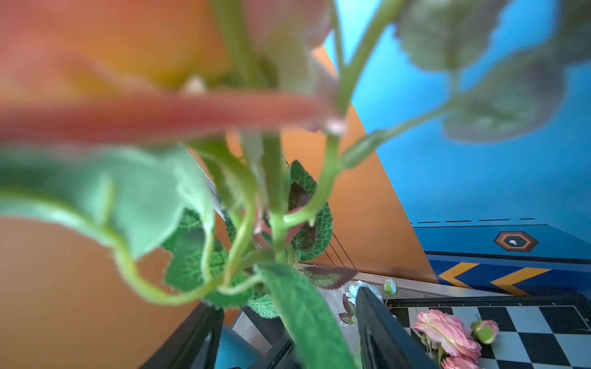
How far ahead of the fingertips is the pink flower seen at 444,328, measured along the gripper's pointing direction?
approx. 116 millimetres
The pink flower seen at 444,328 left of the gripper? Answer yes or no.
no
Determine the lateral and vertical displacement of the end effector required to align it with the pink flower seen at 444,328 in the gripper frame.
right 222 millimetres, down 222 millimetres
